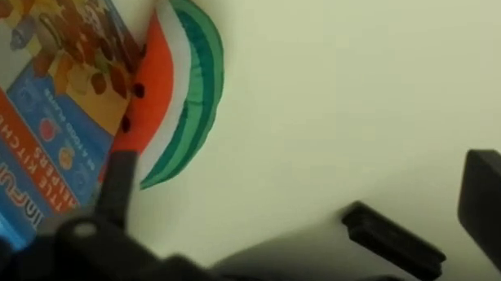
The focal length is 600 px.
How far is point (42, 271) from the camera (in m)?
0.11
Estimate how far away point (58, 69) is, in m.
0.26
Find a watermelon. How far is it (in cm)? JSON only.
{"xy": [188, 85], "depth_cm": 31.1}
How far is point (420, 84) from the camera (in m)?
0.33
